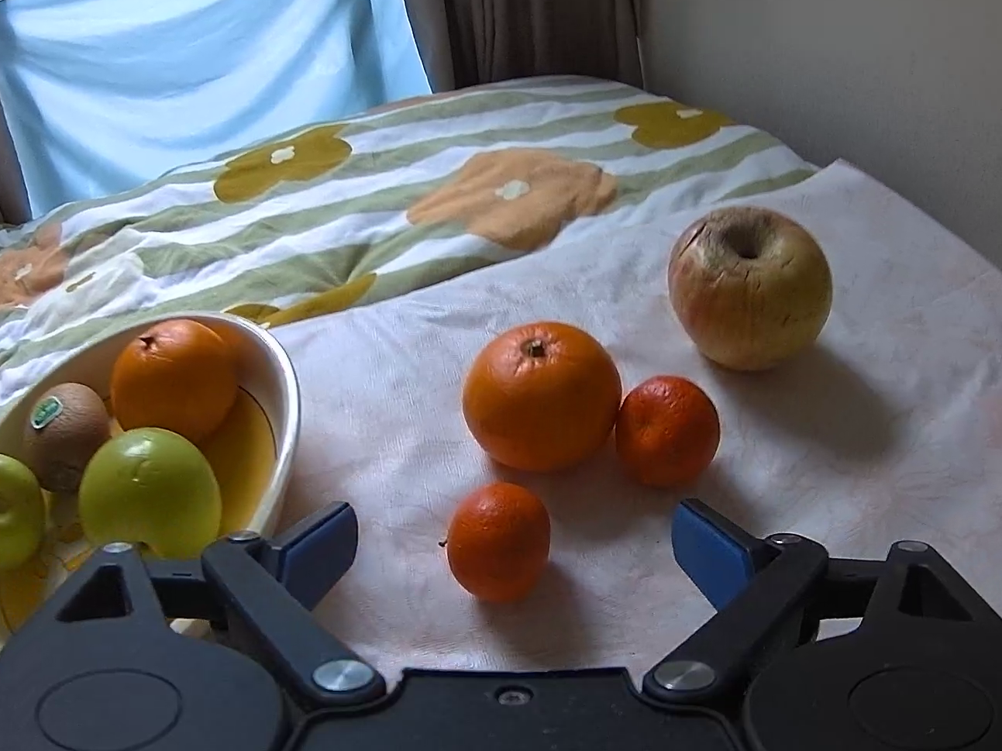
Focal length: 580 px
(1) Suppose the image is cut down the middle and the two halves trade places. Would the part of the fruit bowl at [253, 446] then sit in the right-hand half?
a) no
b) yes
Solution: b) yes
(2) If you covered the right half of this photo with your hand, would most of the fruit bowl at [253, 446] still be visible?
a) yes
b) no
Solution: a) yes
